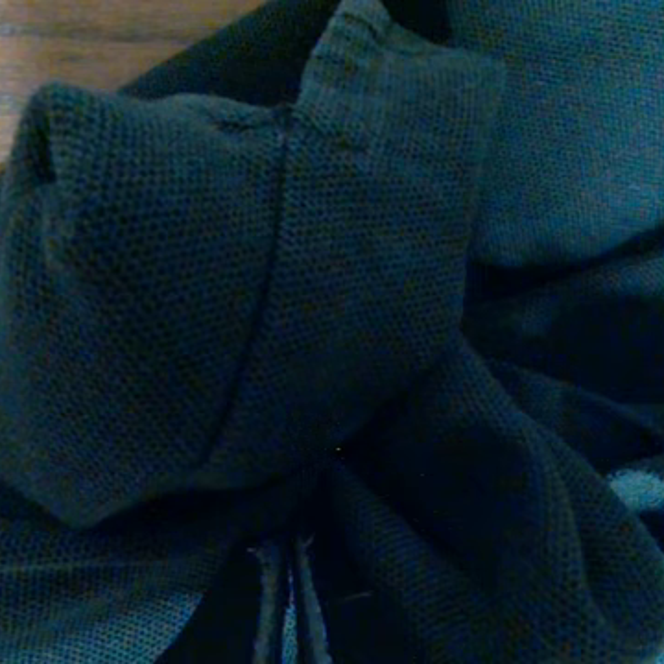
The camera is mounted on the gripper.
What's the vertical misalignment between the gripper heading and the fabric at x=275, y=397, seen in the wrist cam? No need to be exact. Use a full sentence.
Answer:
Looking through the wrist camera, the vertical separation between the gripper's forward line and the fabric at x=275, y=397 is 0.03 m up.
